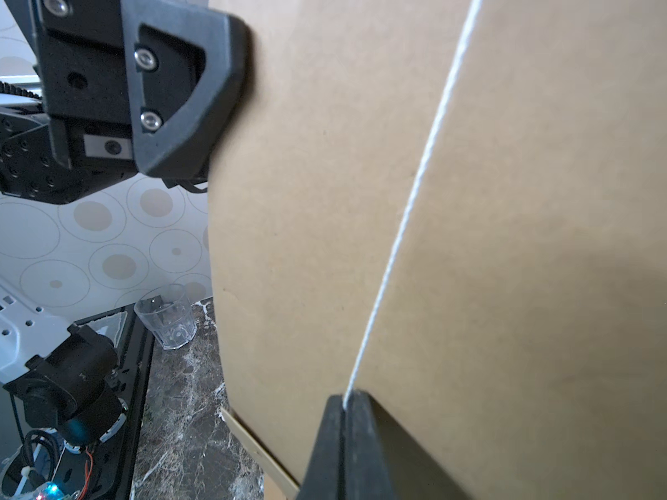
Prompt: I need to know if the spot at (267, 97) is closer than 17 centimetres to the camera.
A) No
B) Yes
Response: B)

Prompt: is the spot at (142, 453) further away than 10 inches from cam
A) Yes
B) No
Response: A)

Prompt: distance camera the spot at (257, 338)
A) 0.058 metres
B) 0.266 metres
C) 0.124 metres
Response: C)

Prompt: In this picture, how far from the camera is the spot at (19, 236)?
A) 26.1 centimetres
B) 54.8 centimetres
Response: B)

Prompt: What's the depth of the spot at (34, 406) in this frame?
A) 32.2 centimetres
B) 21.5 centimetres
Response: A)

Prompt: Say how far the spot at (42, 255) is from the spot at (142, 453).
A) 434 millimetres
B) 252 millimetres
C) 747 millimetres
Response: A)

